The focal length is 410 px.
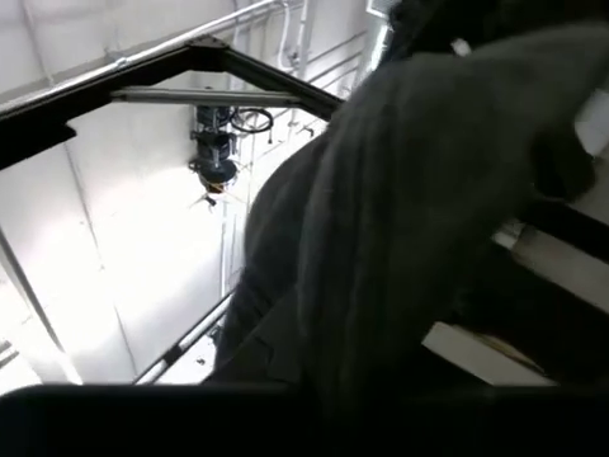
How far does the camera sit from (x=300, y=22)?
3329 millimetres

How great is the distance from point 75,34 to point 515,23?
240.9 cm

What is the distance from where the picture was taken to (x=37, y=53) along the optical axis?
189.9 centimetres

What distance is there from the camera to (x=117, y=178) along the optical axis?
2.54 m

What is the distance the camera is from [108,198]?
2.56m

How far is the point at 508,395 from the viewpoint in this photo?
3.6 centimetres

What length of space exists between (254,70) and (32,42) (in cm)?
177.8

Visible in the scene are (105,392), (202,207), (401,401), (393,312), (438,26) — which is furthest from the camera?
(202,207)

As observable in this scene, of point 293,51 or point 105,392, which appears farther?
point 293,51

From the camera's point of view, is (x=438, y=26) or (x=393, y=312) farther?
(x=438, y=26)

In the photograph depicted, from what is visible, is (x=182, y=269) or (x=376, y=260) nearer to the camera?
(x=376, y=260)

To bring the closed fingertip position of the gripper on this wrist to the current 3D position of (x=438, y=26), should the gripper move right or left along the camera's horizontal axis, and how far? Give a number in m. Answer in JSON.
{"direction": "right", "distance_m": 0.060}

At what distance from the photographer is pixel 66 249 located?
97.50 inches

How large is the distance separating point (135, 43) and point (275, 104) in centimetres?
204.1

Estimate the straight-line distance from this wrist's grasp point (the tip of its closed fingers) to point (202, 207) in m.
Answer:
3.29

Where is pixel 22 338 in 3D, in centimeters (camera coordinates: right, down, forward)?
(-183.7, 71.4, 248.8)

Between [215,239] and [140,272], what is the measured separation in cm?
73.3

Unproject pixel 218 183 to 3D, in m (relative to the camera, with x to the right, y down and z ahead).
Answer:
(-0.658, -0.342, 3.078)

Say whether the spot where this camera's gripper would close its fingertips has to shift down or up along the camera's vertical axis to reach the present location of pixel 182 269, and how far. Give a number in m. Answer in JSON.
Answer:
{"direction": "down", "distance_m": 0.331}

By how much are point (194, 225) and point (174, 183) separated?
0.47m

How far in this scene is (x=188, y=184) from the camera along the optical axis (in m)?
3.05

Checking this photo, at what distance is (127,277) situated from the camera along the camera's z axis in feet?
9.75

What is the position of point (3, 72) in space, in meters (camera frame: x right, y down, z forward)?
(-1.428, -0.738, 1.812)

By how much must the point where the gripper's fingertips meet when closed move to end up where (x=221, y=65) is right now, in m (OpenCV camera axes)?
(-0.160, -0.327, 0.652)

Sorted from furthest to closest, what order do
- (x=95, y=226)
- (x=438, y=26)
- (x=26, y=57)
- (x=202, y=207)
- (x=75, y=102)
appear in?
(x=202, y=207), (x=95, y=226), (x=26, y=57), (x=75, y=102), (x=438, y=26)

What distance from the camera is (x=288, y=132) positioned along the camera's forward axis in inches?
139.41

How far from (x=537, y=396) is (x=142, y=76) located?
29.74 inches
